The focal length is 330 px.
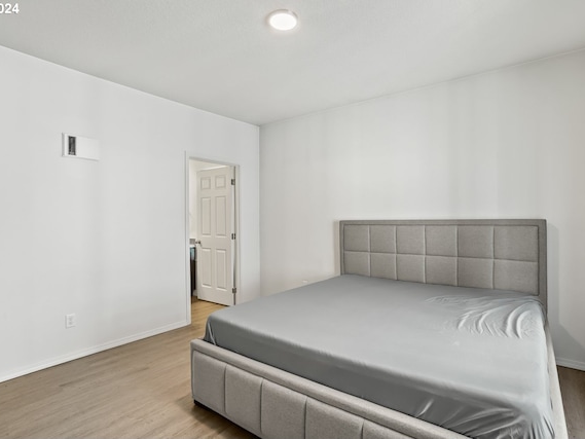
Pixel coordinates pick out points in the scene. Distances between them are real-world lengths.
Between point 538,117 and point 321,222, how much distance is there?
7.78ft

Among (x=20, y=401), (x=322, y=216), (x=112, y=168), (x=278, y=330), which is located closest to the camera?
(x=278, y=330)

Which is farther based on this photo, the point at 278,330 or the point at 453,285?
the point at 453,285

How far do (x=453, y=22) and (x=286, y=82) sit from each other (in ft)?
5.03

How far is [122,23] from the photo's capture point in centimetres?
225

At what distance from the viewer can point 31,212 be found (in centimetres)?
274

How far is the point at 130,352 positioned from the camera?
124 inches

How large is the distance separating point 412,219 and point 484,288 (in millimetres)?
902

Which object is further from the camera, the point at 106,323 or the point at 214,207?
the point at 214,207

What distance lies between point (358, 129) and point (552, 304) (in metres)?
2.48

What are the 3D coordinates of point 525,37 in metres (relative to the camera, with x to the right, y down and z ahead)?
(1.71, -1.33, 2.40)

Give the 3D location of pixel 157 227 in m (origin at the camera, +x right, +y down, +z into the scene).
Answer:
(-1.44, 0.09, 3.63)

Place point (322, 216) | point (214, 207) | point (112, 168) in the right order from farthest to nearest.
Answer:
point (214, 207)
point (322, 216)
point (112, 168)

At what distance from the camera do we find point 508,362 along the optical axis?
1.45m

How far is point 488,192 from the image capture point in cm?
297

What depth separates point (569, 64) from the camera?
8.65ft

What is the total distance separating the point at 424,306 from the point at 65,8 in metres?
3.04

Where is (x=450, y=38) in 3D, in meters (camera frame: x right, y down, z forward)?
(1.16, -1.32, 2.42)

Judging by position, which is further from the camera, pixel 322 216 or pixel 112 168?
pixel 322 216

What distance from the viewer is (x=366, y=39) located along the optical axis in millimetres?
2428

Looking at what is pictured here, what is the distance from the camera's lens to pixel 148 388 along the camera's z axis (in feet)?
8.06

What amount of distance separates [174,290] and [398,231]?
8.32ft

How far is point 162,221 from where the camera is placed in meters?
3.67
